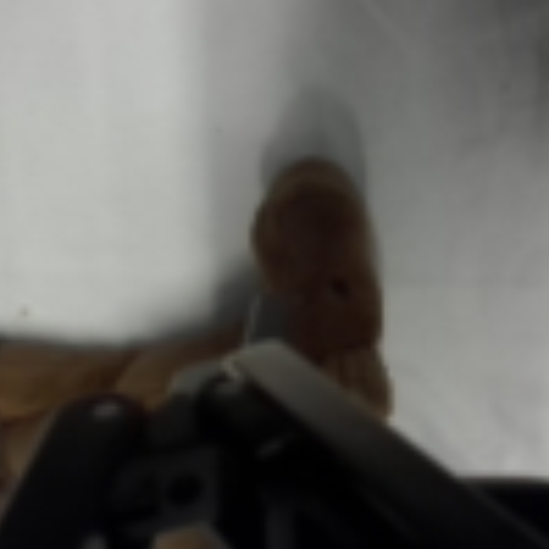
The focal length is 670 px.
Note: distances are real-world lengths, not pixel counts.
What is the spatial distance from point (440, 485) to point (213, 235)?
20.3 centimetres

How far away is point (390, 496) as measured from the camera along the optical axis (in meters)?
0.079

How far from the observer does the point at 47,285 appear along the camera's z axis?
289mm

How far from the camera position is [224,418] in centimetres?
10.5

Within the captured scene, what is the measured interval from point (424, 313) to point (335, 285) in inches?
2.37

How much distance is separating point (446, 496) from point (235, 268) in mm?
204

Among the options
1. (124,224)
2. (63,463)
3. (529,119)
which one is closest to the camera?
(63,463)

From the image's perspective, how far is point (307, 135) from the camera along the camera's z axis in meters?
0.257

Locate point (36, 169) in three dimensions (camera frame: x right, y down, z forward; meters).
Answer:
(-0.094, -0.043, 0.274)

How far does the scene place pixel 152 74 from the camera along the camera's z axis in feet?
0.844

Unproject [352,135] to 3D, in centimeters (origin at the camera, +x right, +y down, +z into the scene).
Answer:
(3.0, -5.4, 25.5)

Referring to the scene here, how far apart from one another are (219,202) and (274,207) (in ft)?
0.170

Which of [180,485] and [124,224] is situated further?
[124,224]

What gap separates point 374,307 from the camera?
0.776 feet

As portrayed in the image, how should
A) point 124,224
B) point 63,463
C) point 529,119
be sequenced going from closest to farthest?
point 63,463
point 529,119
point 124,224

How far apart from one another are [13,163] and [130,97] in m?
0.055

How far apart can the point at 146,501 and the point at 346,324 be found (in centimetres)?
13.4

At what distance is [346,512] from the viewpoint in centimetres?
8.7

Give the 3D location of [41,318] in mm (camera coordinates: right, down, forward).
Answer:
(-97, 18, 293)

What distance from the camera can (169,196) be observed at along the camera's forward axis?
0.889ft

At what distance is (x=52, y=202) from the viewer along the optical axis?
27.7cm

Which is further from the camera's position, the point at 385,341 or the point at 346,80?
the point at 385,341

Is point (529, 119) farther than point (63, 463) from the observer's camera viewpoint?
Yes
